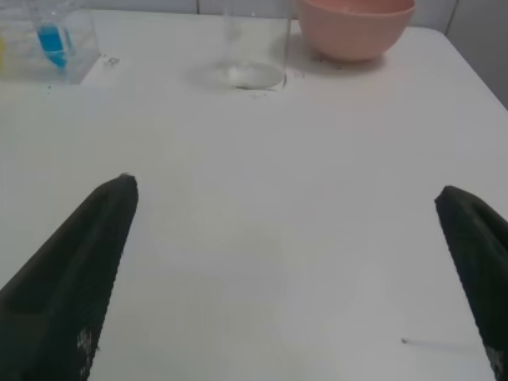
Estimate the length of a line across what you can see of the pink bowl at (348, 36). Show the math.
Real span ≈ 12.4 cm
Edges: (300, 22), (407, 22)
Apparent span = 407 - 300 = 107 px
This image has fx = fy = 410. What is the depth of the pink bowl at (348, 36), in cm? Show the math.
Distance from the camera = focal length * real span / apparent span = 410 * 12.4 / 107 = 47.5 cm
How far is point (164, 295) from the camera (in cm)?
25.3
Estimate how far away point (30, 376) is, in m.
0.066
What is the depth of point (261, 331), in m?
0.238
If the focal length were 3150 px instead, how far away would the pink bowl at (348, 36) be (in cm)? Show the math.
Distance from the camera = focal length * real span / apparent span = 3150 * 12.4 / 107 = 365.0 cm
